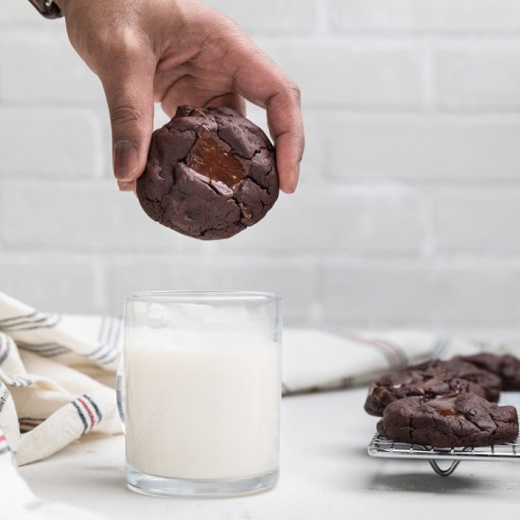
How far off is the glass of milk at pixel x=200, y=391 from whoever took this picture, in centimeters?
The glass of milk at pixel x=200, y=391 lies at roughly 68.4 centimeters from the camera.

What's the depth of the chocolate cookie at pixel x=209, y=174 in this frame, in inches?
The distance between the lens and the chocolate cookie at pixel x=209, y=174 is 29.0 inches.

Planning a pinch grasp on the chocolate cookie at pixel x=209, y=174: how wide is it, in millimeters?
The width across the chocolate cookie at pixel x=209, y=174 works out to 74 millimeters.

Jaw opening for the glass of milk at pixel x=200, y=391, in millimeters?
The width of the glass of milk at pixel x=200, y=391 is 78 millimeters.

